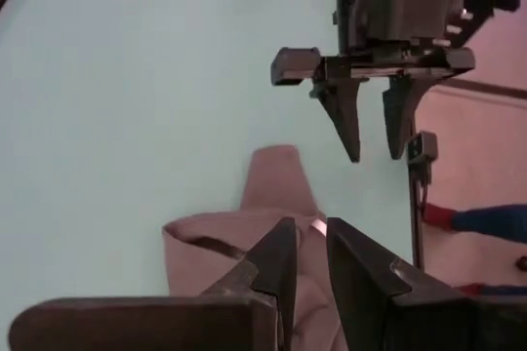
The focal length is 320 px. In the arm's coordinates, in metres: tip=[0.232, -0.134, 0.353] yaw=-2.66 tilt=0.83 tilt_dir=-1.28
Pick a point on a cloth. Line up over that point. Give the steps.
Cloth: at (208, 238)
Going straight down, the gripper lands at: (237, 308)
Error right in the image ≈ -0.045 m
Error up in the image ≈ 0.084 m
Image right, in the arm's axes = (cos(yaw), sin(yaw)) = (cos(-2.66), sin(-2.66)) = (-0.886, -0.463)
Image up, in the arm's axes = (-sin(yaw), cos(yaw)) = (0.463, -0.886)
Move = error right * image right + error up * image up = -0.045 * (-0.886, -0.463) + 0.084 * (0.463, -0.886) = (0.079, -0.054) m
Goal = tip + move = (0.232, -0.134) + (0.079, -0.054) = (0.311, -0.188) m
Distance to move = sqrt(0.079^2 + (-0.054)^2) = 0.096 m
Already lined up (within 0.02 m)? 0.096 >= 0.02, so no
